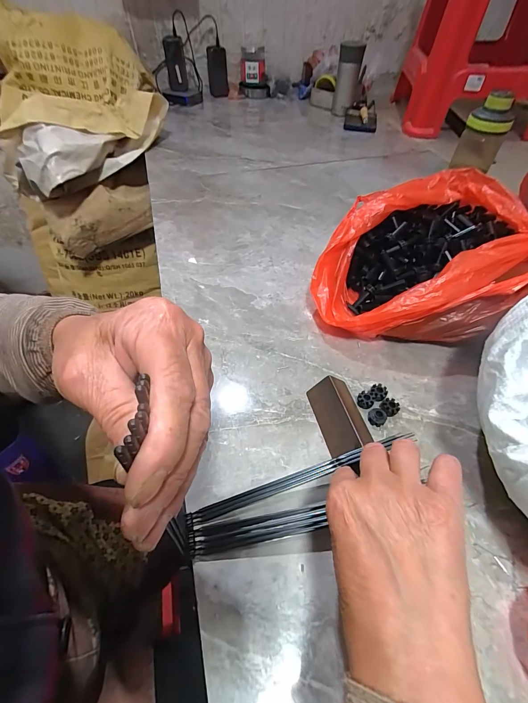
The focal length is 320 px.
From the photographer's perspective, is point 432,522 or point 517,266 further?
point 517,266

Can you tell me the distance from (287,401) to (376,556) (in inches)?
8.20

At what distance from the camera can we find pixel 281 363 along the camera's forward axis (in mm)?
411

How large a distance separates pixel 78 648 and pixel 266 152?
1.03 meters

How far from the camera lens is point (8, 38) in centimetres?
101.8

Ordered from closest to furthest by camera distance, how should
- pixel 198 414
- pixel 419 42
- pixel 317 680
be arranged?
pixel 198 414 < pixel 317 680 < pixel 419 42

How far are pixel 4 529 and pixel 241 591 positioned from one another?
180 mm

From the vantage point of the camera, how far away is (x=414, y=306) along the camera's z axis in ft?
1.22

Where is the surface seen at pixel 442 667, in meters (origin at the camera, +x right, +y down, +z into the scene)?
(0.078, 0.139, 0.140)

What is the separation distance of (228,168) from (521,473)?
85.5cm

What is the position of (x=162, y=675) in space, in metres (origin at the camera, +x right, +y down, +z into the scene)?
(-0.113, 0.363, 0.358)

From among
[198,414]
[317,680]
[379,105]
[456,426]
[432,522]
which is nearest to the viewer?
[198,414]

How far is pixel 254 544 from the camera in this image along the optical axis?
0.931ft

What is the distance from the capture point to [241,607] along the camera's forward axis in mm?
256

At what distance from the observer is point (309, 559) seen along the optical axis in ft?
0.91

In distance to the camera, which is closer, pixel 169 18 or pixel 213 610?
pixel 213 610

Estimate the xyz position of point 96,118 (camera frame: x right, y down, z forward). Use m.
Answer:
(-0.449, -0.626, 0.859)

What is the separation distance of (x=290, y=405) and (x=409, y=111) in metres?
1.05

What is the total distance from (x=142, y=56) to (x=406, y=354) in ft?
5.17

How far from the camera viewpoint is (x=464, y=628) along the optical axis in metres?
0.15

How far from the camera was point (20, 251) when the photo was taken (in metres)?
1.67

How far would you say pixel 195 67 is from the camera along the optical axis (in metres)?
1.27
